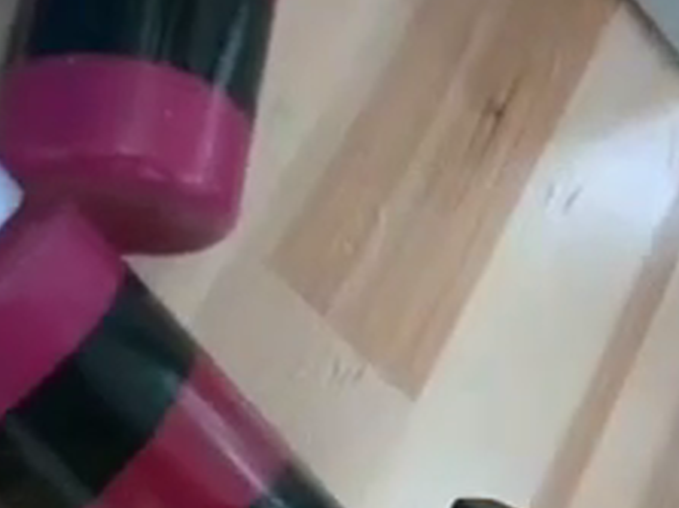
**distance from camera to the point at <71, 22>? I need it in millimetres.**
115 mm

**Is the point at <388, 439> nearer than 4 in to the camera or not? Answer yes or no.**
no

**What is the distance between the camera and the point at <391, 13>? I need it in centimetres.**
18.9 cm

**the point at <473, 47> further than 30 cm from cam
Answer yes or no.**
no

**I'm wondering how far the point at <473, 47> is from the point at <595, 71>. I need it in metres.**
0.036 m

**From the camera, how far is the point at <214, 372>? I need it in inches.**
4.6 in

